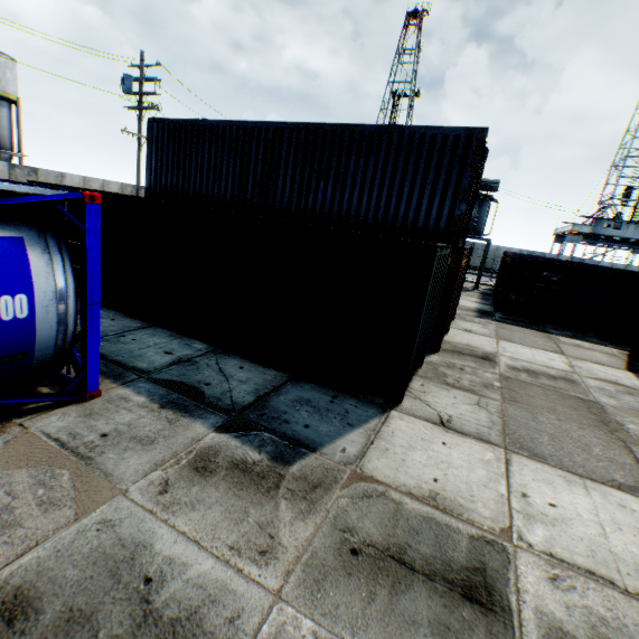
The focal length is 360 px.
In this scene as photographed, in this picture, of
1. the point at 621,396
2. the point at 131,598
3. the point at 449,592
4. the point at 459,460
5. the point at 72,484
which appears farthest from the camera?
the point at 621,396

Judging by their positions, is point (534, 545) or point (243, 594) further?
point (534, 545)

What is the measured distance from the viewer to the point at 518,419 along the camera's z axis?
7123 mm

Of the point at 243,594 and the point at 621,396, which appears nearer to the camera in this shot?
the point at 243,594

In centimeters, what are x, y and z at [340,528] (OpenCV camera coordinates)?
(22, 222, 387)

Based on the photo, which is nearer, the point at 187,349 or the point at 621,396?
the point at 187,349

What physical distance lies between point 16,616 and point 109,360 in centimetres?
460

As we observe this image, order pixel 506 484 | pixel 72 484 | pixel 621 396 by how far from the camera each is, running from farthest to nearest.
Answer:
pixel 621 396 → pixel 506 484 → pixel 72 484

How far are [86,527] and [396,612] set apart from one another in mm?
2919

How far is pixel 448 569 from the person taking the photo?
143 inches

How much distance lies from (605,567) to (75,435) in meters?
6.32

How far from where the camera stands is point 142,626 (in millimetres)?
2686

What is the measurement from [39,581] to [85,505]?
78 centimetres

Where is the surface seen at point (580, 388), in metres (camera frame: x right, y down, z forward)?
(6.58, 1.75, 9.37)

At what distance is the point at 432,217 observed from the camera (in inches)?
396

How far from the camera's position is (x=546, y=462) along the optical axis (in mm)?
5797

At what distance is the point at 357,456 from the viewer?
5.13m

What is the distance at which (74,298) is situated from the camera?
473cm

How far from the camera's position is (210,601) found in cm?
294

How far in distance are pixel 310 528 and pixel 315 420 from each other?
2120 millimetres

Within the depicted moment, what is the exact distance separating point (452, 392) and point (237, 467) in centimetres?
514

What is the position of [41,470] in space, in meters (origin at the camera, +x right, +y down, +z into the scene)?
(-3.09, 1.68, 3.90)

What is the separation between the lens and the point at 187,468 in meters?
4.32
